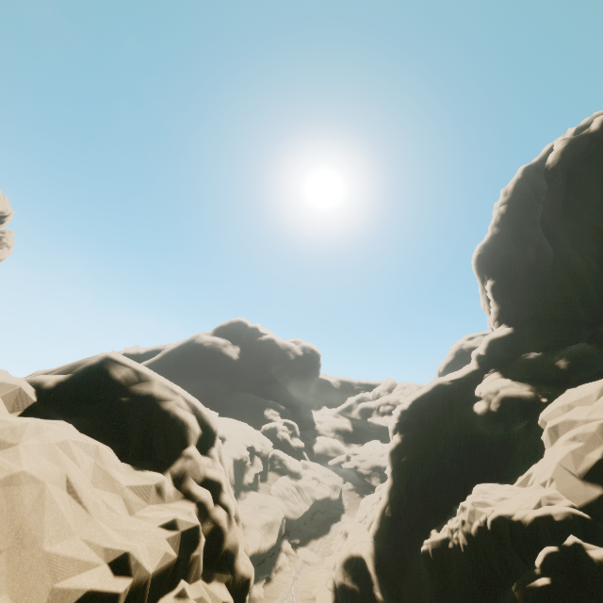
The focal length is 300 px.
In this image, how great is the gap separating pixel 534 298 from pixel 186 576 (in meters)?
33.3

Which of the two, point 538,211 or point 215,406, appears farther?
point 215,406

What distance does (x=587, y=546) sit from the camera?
12.1 meters

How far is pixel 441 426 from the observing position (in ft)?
86.5

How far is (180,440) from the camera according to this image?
671 centimetres

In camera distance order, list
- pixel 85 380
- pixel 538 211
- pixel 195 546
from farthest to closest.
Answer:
pixel 538 211, pixel 85 380, pixel 195 546

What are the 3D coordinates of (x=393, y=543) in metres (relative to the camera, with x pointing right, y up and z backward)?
(7.41, -19.50, -24.33)

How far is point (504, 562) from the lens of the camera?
1491 centimetres

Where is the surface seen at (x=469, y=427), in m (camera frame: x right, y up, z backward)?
(13.61, -10.18, -24.41)

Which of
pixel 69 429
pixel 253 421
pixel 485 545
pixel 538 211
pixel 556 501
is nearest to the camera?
pixel 69 429

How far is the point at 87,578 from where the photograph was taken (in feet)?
9.79

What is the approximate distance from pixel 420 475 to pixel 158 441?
2426 cm

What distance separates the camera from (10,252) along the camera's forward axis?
67625mm

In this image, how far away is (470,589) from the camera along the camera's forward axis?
1609cm

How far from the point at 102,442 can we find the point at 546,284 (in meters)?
34.4

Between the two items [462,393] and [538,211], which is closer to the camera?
[462,393]

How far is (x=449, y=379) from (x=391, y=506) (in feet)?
40.2

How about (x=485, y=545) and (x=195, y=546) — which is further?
(x=485, y=545)

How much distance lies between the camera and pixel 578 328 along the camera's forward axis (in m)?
25.0

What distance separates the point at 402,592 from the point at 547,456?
15.0 m

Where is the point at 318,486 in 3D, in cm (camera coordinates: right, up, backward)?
(258, -2740, -4462)

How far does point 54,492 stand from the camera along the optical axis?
11.0 feet

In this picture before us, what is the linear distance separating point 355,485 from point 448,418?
125 feet
